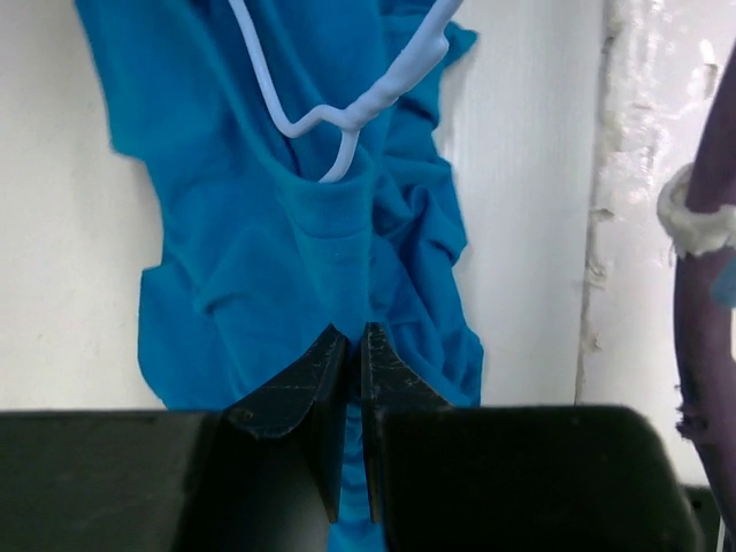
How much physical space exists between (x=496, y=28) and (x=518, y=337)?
0.18 m

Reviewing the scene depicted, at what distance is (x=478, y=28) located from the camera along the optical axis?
0.25 metres

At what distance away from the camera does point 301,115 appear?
0.20m

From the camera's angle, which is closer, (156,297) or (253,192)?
(253,192)

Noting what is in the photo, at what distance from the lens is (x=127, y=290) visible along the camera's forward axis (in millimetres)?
301

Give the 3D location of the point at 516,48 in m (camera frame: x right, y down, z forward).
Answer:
(0.081, -0.130, 0.248)

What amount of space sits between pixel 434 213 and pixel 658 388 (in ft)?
0.58

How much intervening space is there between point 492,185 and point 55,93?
0.28 m

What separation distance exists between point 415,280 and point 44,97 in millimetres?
265

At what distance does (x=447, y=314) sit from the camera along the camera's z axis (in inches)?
9.87

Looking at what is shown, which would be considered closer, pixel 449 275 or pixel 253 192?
pixel 253 192

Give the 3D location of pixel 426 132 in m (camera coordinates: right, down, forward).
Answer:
(0.028, -0.078, 0.234)

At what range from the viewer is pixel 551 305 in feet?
0.88

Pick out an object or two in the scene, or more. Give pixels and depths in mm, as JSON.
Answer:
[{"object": "shirt", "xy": [354, 337], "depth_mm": 133}]

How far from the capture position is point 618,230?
25.7 cm

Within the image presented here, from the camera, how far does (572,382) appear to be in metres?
0.28

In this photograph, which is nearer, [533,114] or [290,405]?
[290,405]

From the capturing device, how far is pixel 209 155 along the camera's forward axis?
225mm
